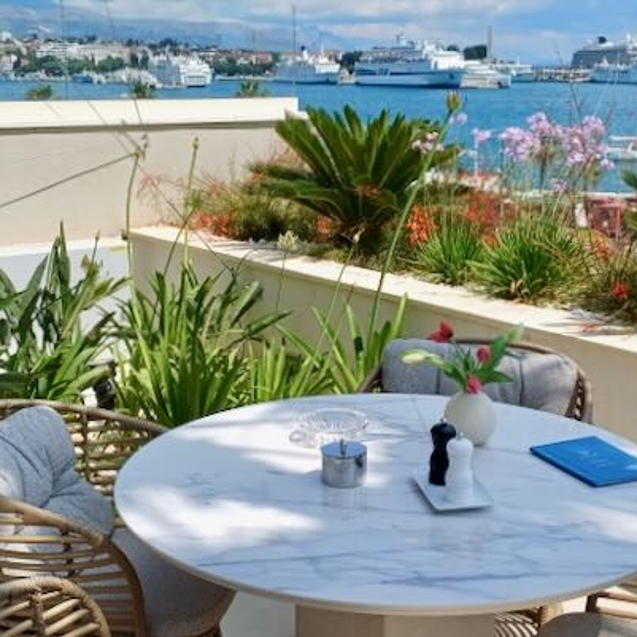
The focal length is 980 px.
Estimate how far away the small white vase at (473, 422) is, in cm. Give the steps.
Opposite edges: (481, 391), (481, 447)
True size ≈ 12.7 cm
Size in the image = 447 - 391 = 56 px
Distance = focal length * true size / size in the image = 980 * 12.7 / 56 = 222.2 cm
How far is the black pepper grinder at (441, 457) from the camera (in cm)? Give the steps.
Opposite edges: (444, 420), (439, 486)
True size ≈ 13.7 cm
Size in the image = sqrt((444 - 439)^2 + (486 - 420)^2) = 66 px
Distance = focal length * true size / size in the image = 980 * 13.7 / 66 = 203.4 cm
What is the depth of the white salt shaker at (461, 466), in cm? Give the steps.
Opposite edges: (460, 436), (459, 504)
True size ≈ 13.7 cm
Size in the image = sqrt((460 - 459)^2 + (504 - 436)^2) = 68 px
Distance = focal length * true size / size in the image = 980 * 13.7 / 68 = 197.4 cm
